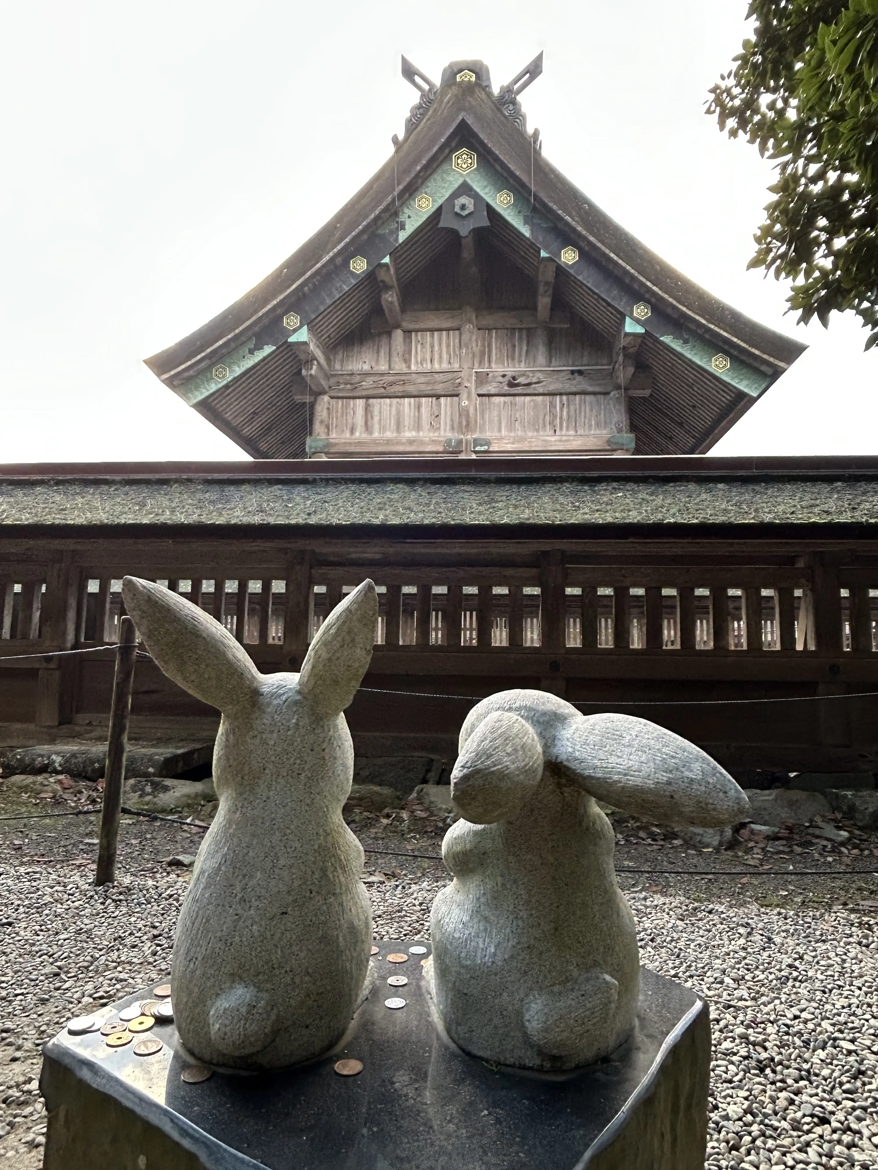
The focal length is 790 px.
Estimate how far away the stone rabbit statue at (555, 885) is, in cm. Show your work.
Opposite edges: (550, 694), (550, 1070)
Real span ≈ 30.2 cm
Span in the image = 1070 - 694 = 376 px
Depth = focal length · real span / span in the image = 790 · 30.2 / 376 = 63.5 cm
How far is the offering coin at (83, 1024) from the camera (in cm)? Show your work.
Opposite edges: (66, 1029), (103, 1019)
Real span ≈ 3.3 cm
Span in the image = √((103 - 66)² + (1029 - 1019)²) = 38 px
Depth = focal length · real span / span in the image = 790 · 3.3 / 38 = 68.6 cm
